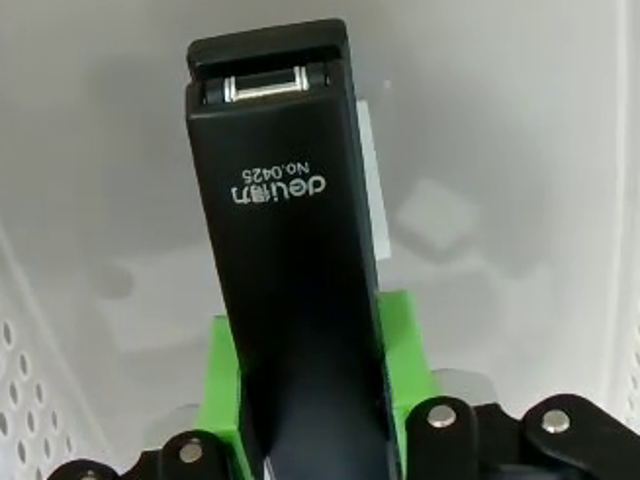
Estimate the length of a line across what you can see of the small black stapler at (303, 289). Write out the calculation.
Physical size ~ 2.7 cm
Endpoints: (223, 301), (376, 279)
Apparent size = sqrt((376 - 223)**2 + (301 - 279)**2) = 155 px
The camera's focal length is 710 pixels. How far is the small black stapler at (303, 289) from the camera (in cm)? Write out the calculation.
Depth = focal length * physical size / apparent size = 710 * 2.7 / 155 = 12.4 cm
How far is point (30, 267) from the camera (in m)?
0.190
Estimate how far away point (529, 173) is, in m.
0.197
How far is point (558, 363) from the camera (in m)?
0.232
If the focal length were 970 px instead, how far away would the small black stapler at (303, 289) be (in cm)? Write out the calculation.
Depth = focal length * physical size / apparent size = 970 * 2.7 / 155 = 16.9 cm
